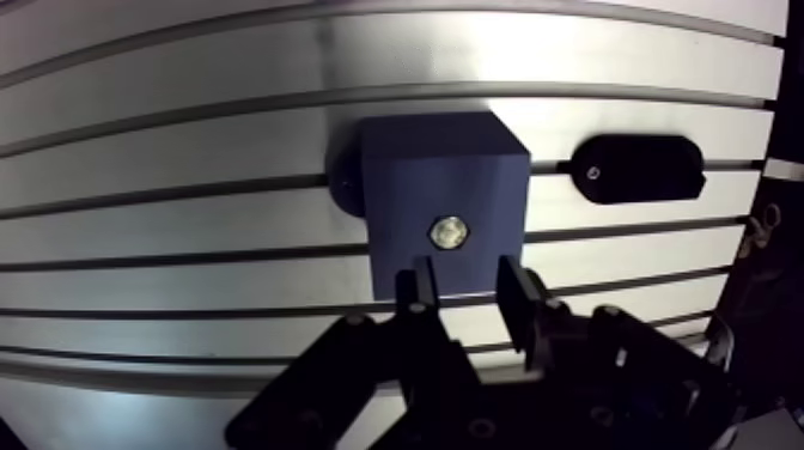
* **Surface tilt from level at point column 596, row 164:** 13 degrees
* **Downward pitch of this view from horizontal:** 60 degrees
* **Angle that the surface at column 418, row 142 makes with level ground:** 89 degrees
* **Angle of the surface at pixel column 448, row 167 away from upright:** 87 degrees
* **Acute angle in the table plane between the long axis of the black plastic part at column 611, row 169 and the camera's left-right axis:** 10 degrees
